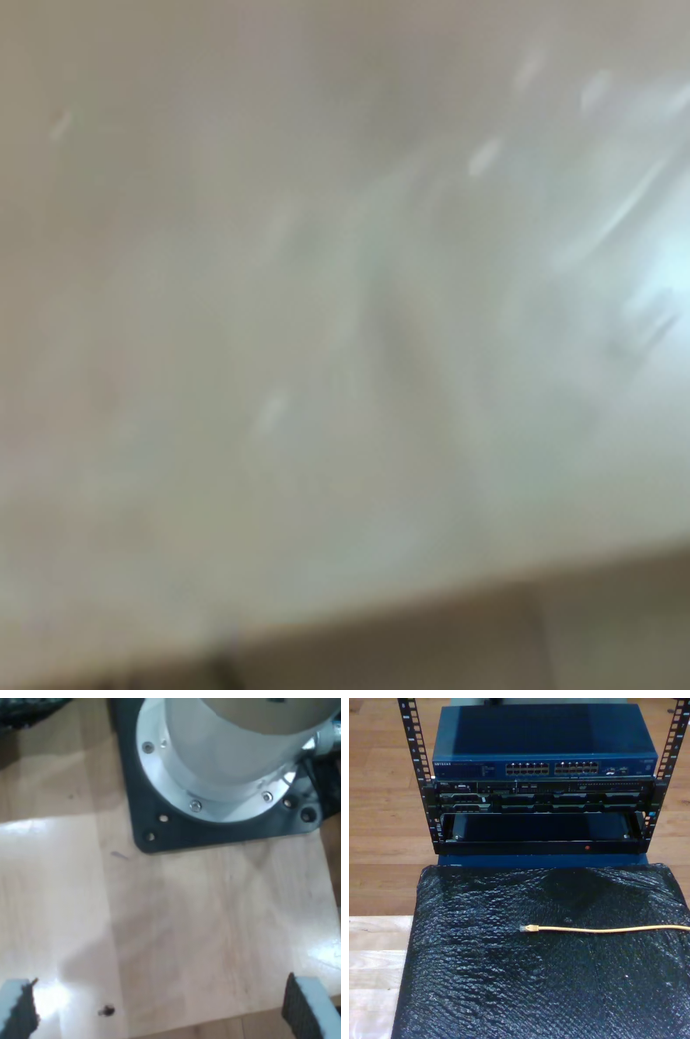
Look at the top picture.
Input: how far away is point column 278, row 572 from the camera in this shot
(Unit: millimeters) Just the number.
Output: 389
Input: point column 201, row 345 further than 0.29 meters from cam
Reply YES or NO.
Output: YES
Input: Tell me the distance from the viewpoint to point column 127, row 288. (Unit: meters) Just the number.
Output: 0.393
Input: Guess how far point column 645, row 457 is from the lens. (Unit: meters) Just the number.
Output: 0.386
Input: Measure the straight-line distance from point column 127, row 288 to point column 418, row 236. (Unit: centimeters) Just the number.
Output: 5.3
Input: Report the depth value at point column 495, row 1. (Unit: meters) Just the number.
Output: 0.390
